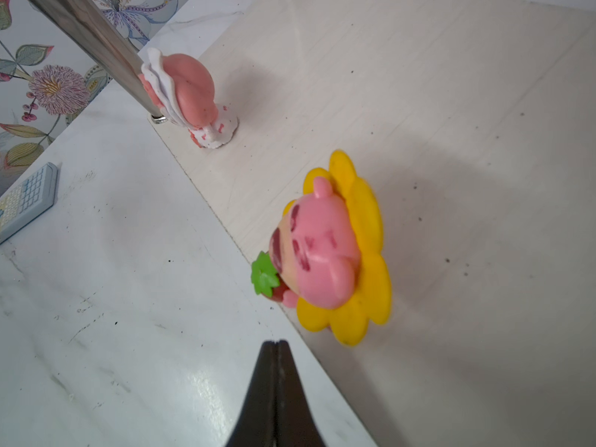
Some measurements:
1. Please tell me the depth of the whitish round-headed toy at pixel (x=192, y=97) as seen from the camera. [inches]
5.2
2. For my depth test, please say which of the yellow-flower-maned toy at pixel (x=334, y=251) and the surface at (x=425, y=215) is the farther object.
surface at (x=425, y=215)
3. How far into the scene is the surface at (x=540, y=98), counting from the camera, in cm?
12.0
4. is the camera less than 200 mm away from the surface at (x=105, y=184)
no
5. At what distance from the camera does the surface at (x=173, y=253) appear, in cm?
23.9
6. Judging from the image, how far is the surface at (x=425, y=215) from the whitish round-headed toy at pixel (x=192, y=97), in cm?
13.2
